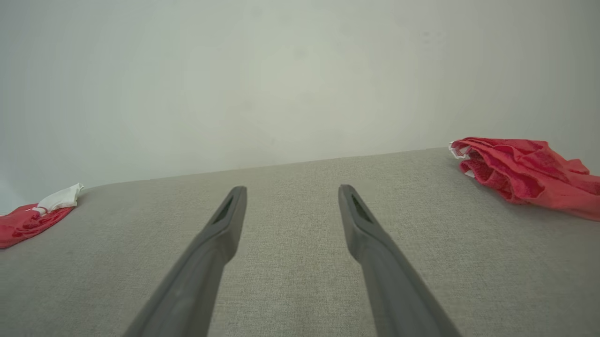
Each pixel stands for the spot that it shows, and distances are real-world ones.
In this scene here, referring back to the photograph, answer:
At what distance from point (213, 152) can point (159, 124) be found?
0.557ft

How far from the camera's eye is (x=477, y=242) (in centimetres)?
22.4

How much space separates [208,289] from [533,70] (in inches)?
29.81

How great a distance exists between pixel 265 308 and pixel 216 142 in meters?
0.559

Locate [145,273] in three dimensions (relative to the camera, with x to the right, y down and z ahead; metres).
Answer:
(-0.177, 0.100, 0.257)

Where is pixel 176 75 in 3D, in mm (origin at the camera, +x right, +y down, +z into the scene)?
(-324, -288, 589)

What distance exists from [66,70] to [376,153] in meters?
0.902

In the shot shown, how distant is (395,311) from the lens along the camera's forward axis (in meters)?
0.060

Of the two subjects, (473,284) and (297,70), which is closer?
(473,284)

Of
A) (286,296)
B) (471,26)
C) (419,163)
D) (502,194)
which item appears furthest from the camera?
(471,26)

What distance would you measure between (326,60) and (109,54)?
22.49 inches

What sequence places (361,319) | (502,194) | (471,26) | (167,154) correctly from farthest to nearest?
1. (167,154)
2. (471,26)
3. (502,194)
4. (361,319)

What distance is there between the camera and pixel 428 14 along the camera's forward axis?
473 mm

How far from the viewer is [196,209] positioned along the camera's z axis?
1.174 feet

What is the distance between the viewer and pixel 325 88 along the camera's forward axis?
22.15 inches

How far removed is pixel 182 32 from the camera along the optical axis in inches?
21.32

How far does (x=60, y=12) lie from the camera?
0.546 m

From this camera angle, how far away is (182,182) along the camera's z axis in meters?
0.473

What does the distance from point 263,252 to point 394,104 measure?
0.494 m

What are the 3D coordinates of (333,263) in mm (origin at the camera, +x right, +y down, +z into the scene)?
(33, 77, 229)

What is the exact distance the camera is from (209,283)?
0.069m

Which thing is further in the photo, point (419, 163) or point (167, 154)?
point (167, 154)

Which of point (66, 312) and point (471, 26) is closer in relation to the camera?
point (66, 312)
